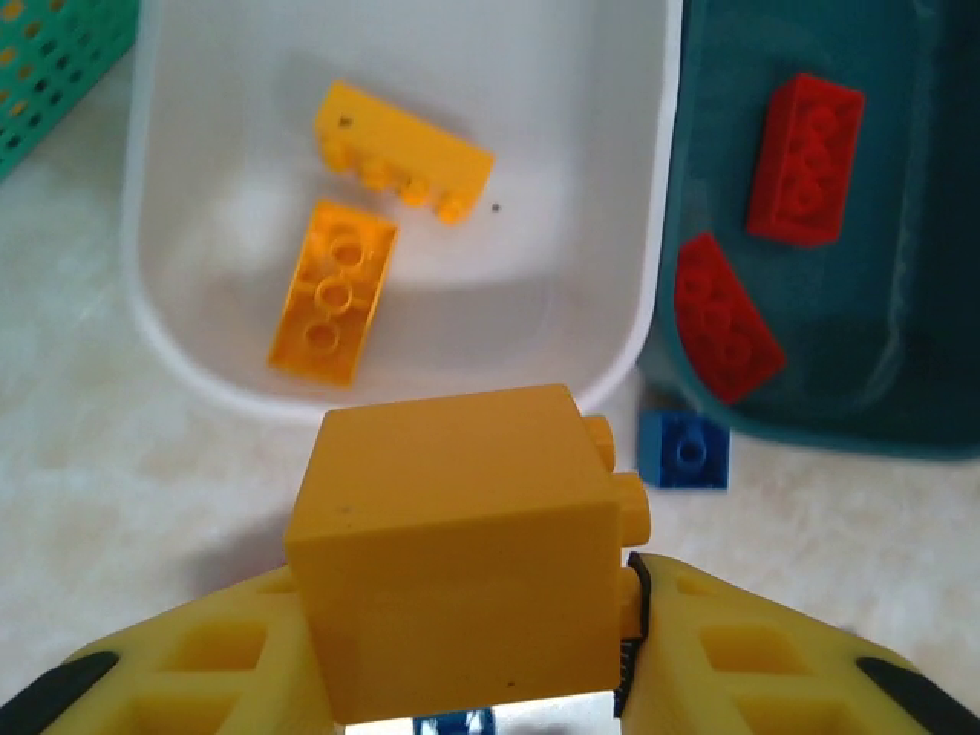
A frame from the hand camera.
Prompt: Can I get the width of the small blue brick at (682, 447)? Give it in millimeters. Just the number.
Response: 36

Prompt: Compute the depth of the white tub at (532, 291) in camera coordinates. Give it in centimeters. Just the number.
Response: 25.4

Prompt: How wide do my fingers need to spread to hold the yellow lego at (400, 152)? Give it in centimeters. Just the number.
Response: 3.0

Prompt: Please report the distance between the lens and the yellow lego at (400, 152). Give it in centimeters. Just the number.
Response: 21.5

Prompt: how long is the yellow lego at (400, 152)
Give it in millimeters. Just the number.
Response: 63

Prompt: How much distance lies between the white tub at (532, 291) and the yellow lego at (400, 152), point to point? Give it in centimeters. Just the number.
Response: 7.8

